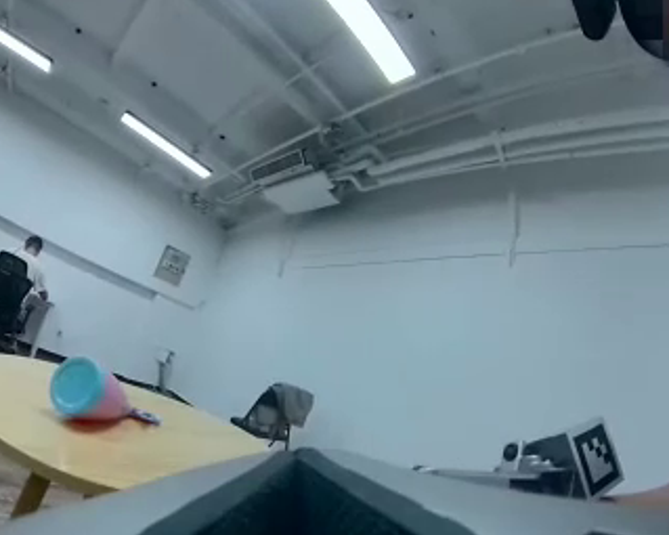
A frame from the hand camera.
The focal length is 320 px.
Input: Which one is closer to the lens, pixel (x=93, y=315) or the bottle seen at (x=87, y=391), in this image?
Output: Looks like the bottle seen at (x=87, y=391).
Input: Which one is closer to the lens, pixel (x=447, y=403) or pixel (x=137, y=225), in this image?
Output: Looks like pixel (x=447, y=403).
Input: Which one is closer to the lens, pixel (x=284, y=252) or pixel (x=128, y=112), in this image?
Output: Looks like pixel (x=128, y=112).
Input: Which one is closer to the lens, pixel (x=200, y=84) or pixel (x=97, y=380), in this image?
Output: Looks like pixel (x=97, y=380).
